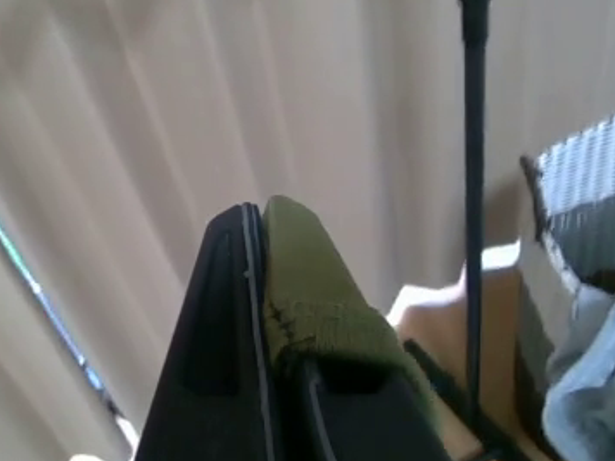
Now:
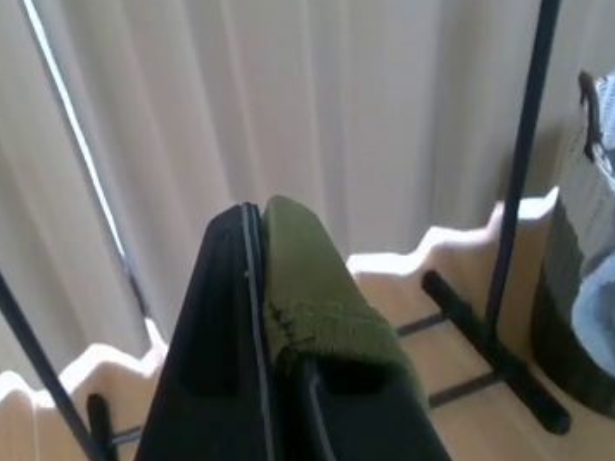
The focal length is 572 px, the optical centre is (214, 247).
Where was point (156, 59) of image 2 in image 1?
[92, 188]
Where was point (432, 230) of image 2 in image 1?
[405, 290]
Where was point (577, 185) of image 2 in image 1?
[535, 268]
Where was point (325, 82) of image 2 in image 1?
[270, 180]
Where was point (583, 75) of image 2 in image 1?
[523, 158]
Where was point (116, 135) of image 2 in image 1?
[62, 265]
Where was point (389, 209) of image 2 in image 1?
[357, 285]
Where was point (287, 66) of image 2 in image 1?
[228, 173]
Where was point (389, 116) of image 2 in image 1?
[342, 200]
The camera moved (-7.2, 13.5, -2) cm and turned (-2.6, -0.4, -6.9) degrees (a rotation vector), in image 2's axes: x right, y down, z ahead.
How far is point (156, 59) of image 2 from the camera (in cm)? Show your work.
Same point in image 1: (92, 188)
Lens distortion: small
Without the rotation = (92, 188) rotated by (2.6, 0.4, 6.9) degrees = (105, 148)
Shift in y = 148 - 59 = 89 px
Pixels from centre = 148 - 247 = -99 px
Depth = (focal length · move down - pixels from centre · move ahead) / shift = (572 · 13.5 - (-99) · (-2)) / 89 = (7722 - 198) / 89 = 7524 / 89 = 84.5 cm
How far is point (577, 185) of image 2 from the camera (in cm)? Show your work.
Same point in image 1: (535, 268)
Lens distortion: too large to triangulate
Depth ≈ 80.1 cm
